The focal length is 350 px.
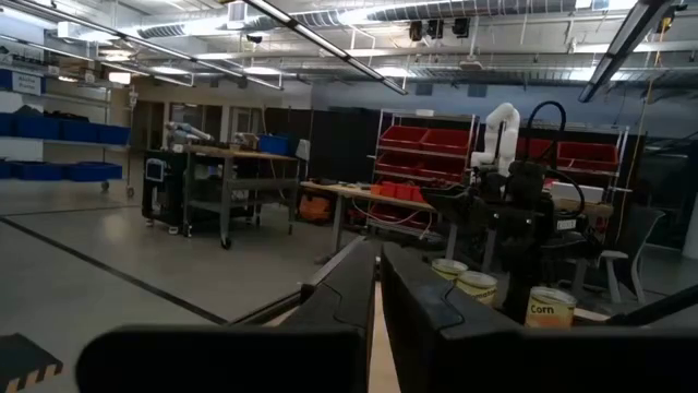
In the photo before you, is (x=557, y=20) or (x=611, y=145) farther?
(x=557, y=20)

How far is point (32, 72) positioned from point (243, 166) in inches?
112.90

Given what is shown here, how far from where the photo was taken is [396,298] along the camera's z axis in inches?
3.31

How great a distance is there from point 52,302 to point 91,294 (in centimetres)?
19.7

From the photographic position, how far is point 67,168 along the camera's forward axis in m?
3.997

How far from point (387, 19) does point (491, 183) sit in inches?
137.23

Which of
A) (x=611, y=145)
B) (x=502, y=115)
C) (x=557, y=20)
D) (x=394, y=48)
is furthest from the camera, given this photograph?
(x=394, y=48)

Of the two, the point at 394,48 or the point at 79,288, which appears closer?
the point at 79,288

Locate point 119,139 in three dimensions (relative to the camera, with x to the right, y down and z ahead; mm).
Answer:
(-2818, -737, 4254)

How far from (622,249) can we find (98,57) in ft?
20.418

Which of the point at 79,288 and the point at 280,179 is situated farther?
the point at 280,179

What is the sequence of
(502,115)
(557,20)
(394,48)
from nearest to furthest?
(502,115) → (557,20) → (394,48)

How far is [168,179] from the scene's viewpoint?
12.610 feet

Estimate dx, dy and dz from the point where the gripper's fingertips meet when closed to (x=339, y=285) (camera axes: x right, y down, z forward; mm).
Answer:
(-13, -1, -35)

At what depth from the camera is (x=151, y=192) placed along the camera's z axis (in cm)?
396.0

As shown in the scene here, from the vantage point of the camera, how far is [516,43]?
3908 mm

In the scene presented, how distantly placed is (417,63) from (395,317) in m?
4.961

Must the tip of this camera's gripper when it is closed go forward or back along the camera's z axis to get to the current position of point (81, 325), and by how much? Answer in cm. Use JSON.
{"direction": "forward", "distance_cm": 183.0}

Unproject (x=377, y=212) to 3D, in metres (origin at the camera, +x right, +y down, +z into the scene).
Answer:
(0.268, 0.126, 3.577)

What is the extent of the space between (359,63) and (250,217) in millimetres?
2524

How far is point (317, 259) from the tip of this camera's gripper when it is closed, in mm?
3403

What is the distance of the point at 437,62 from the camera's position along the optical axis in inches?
178.72

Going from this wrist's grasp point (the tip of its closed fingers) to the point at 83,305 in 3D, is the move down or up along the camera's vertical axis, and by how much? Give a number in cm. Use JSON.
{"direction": "down", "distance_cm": 63.0}

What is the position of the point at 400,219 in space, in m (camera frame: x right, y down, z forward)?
(0.482, 0.196, 3.454)

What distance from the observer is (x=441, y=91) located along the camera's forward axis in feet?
15.629

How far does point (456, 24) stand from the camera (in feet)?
12.977

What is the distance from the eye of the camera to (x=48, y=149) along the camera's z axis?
13.017 feet
